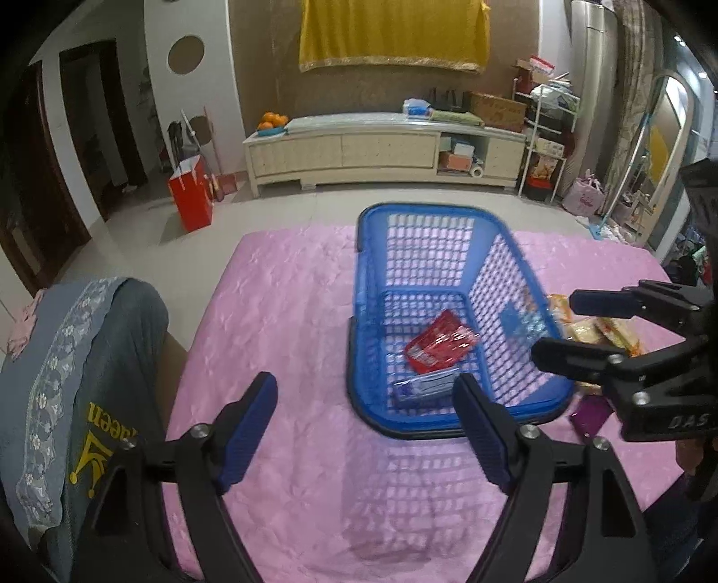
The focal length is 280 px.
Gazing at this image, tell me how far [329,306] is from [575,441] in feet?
1.26

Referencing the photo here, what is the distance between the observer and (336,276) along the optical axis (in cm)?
42.8

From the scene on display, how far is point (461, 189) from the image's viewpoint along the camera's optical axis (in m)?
1.56

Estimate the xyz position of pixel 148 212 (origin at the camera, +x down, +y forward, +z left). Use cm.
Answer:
(-73.0, 167.1, 177.7)

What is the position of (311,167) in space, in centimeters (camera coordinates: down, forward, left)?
(-78.4, 146.1, 30.6)

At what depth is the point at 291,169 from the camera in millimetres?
1462

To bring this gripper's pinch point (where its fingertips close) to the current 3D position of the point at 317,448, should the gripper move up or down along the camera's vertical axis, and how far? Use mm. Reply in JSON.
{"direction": "down", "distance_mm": 120}

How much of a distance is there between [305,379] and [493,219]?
30.3cm

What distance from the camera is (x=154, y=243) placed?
4.401 feet

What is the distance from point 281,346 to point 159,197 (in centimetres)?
249.5

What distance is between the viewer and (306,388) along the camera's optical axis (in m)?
0.30

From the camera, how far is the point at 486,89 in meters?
1.32

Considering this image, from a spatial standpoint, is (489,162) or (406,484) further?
(489,162)

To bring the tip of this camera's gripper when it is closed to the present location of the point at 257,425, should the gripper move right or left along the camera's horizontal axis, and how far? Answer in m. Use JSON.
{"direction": "left", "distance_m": 0.038}

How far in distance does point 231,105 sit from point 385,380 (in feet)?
6.50

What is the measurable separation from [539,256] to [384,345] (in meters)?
0.37

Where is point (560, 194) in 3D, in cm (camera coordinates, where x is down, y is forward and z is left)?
(-75.9, 149.1, -141.6)

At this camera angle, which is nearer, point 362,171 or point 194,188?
point 194,188

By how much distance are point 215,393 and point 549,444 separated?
34.3 centimetres

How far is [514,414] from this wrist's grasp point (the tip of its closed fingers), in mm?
111

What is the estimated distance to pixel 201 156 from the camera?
56.34 inches

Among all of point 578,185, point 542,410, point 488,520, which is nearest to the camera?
point 542,410

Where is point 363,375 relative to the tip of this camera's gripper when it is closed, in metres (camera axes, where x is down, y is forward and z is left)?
(0.016, 0.049, -0.001)

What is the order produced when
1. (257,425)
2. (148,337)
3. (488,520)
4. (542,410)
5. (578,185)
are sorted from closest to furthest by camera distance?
1. (257,425)
2. (542,410)
3. (488,520)
4. (148,337)
5. (578,185)

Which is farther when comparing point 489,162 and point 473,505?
point 489,162

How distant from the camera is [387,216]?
0.33 meters

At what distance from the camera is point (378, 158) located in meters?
1.44
